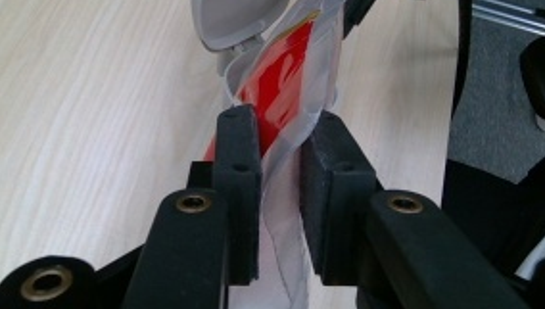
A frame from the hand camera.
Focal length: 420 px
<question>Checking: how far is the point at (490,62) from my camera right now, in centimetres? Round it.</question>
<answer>123 centimetres</answer>
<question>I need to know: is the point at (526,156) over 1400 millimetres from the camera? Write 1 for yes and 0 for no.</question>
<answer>0</answer>
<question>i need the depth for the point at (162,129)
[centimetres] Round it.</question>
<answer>39 centimetres</answer>
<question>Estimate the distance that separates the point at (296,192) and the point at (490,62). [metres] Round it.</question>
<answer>1.31 metres</answer>
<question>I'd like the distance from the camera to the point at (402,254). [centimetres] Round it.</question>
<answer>7 centimetres</answer>
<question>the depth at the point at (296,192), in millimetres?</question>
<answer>111 millimetres</answer>
